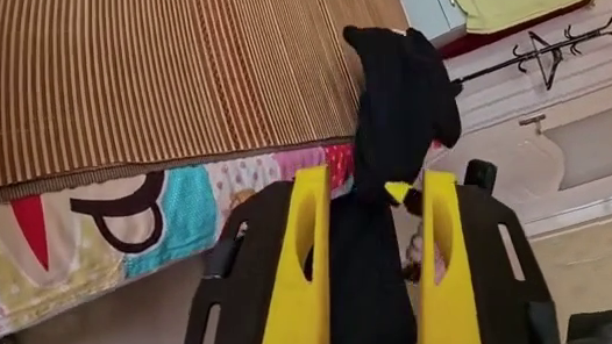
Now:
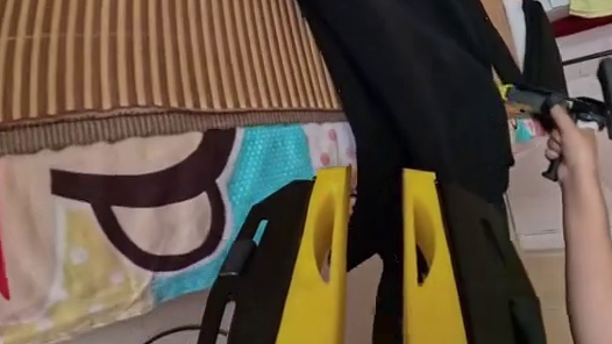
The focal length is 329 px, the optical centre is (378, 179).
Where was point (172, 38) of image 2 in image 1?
[124, 117]
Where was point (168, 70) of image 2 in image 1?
[124, 136]
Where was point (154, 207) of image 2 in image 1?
[125, 216]
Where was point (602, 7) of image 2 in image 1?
[497, 22]
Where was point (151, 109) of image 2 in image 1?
[125, 164]
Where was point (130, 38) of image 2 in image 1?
[101, 119]
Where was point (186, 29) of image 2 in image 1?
[132, 110]
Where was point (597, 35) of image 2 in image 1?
[495, 49]
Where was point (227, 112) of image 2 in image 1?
[161, 158]
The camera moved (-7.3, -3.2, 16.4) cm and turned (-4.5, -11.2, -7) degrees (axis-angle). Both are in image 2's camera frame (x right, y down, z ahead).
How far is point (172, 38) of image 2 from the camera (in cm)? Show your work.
In image 1: (124, 117)
Lens distortion: too large to triangulate
Estimated depth ≈ 19.4 cm
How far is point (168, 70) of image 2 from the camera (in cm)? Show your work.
In image 1: (124, 136)
Lens distortion: too large to triangulate
Estimated depth ≈ 19.0 cm
